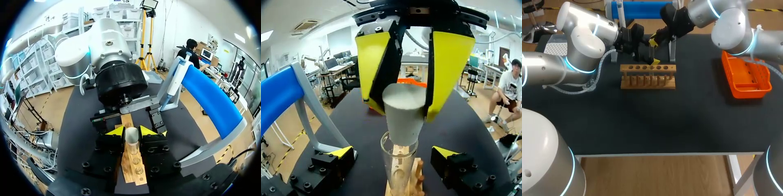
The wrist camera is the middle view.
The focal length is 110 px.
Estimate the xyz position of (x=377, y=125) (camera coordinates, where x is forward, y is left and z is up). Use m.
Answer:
(0.369, 0.050, -0.096)

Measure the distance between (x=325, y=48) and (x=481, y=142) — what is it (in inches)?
275.30

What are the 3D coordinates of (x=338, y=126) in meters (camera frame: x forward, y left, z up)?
(0.369, 0.206, -0.107)

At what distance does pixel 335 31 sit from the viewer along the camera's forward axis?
4487 mm

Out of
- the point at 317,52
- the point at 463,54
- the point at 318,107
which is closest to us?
the point at 463,54

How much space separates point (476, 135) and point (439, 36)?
0.376m

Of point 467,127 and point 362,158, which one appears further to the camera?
point 467,127

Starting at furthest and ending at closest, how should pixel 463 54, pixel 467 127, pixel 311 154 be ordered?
pixel 467 127 > pixel 311 154 > pixel 463 54

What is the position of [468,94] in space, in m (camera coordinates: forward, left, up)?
(2.082, -1.856, 0.135)

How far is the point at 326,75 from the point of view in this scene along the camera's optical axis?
1.575 meters

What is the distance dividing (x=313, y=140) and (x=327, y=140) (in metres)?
0.064

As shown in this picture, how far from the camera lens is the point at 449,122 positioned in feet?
1.151

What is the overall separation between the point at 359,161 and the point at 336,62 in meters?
2.335

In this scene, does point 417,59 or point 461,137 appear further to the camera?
point 417,59

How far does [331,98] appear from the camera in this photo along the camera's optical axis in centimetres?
218.4

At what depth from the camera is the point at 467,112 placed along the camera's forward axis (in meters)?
0.389

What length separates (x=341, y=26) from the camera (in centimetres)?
409.2

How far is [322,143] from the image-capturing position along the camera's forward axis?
29.2 centimetres

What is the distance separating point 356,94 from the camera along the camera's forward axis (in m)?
0.612

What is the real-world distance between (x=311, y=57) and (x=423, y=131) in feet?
9.144

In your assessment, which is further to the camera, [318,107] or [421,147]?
[421,147]

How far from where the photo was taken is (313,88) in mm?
3520

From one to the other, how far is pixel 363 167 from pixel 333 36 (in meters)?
6.591
